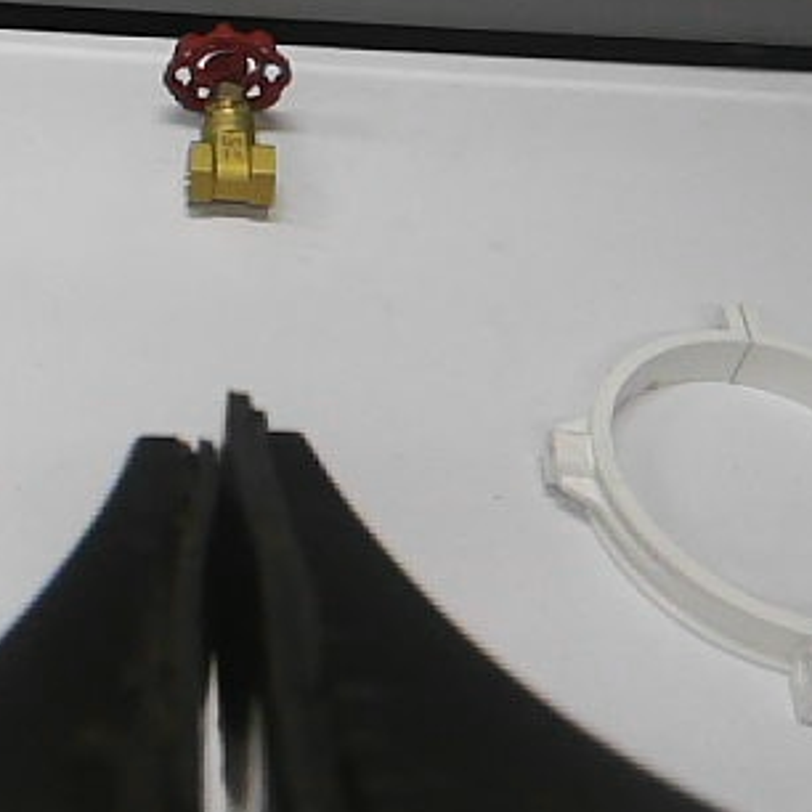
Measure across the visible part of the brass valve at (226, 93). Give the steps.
Physical size ≈ 7.3 cm
Edges: (218, 202), (231, 27)
Size in pixels = sqrt((231 - 218)^2 + (202 - 27)^2) = 175 px
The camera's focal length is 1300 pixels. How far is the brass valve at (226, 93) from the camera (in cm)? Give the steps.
Distance = focal length * physical size / size in pixels = 1300 * 7.3 / 175 = 54.2 cm
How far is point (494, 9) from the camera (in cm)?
60.4
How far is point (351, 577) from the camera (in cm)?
9.3
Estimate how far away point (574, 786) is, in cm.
6.6
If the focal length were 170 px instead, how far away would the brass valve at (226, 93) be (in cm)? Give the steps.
Distance = focal length * physical size / size in pixels = 170 * 7.3 / 175 = 7.1 cm
